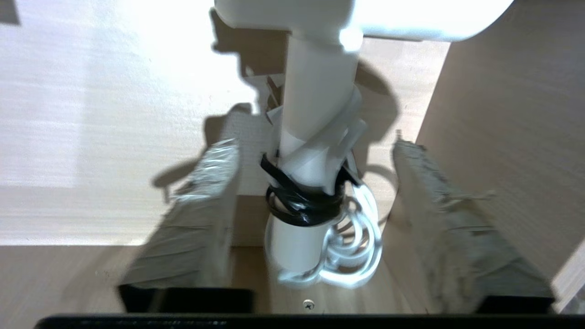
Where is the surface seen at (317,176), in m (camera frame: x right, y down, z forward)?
(0.013, 0.006, 0.160)

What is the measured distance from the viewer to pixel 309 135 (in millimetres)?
151

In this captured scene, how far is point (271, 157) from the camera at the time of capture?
0.550 ft

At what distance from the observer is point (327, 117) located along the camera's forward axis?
0.14m

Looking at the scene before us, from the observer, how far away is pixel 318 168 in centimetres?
15.8

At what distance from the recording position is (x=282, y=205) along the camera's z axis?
0.553 ft

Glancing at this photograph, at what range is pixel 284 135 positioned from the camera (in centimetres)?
15.9

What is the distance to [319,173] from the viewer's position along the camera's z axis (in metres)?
0.16

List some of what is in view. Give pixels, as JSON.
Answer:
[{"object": "black tie", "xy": [302, 206]}, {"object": "handle", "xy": [316, 114]}]

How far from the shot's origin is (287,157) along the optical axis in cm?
16.0
